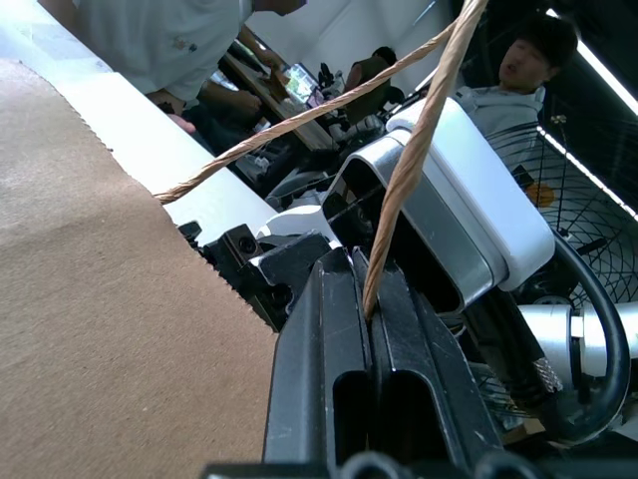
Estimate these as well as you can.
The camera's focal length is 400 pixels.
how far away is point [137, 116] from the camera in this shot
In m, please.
The range from the camera to point [137, 116] is 0.530 m.
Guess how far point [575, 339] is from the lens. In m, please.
The range from the camera to point [575, 339] is 0.266 m.
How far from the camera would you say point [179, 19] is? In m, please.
The depth of point [179, 19] is 0.878 m.
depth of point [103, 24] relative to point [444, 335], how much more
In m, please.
Subtracting the depth of point [444, 335] from that of point [103, 24] gives 0.708 m.
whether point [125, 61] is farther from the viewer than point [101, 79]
Yes
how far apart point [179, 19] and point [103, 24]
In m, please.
distance from point [179, 19] to point [103, 24] is roughly 0.169 m
